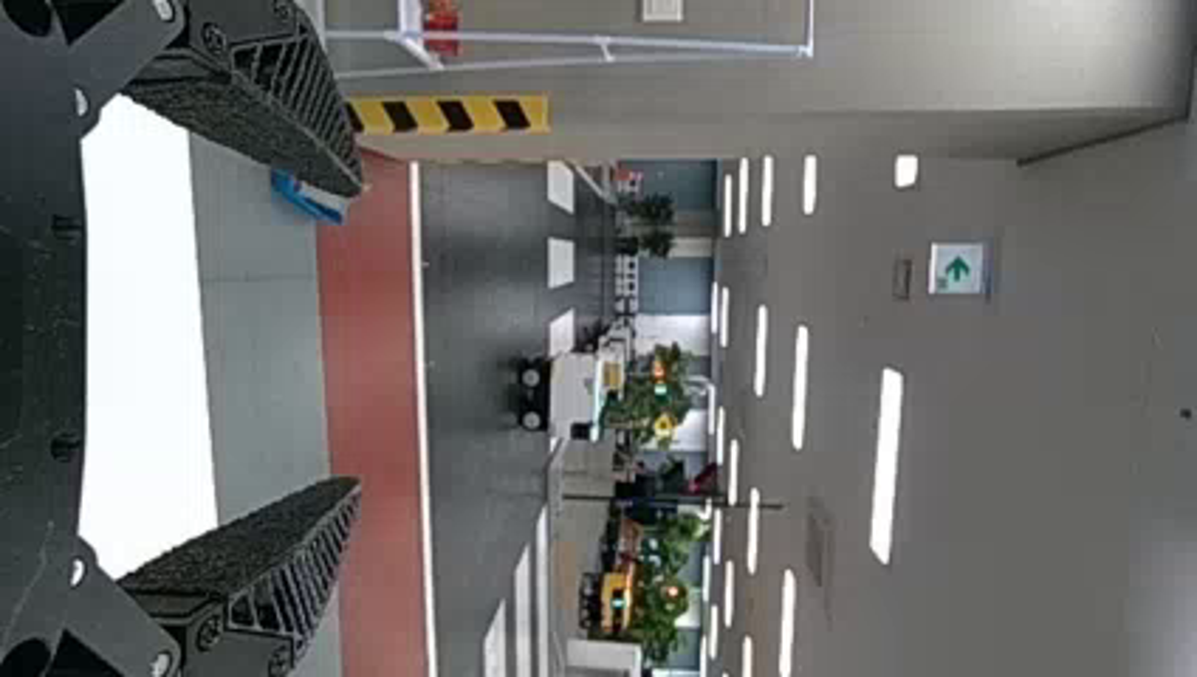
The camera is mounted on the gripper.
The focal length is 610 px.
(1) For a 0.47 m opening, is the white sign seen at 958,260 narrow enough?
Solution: Yes
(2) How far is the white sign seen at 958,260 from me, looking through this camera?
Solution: It's about 2.76 m away.
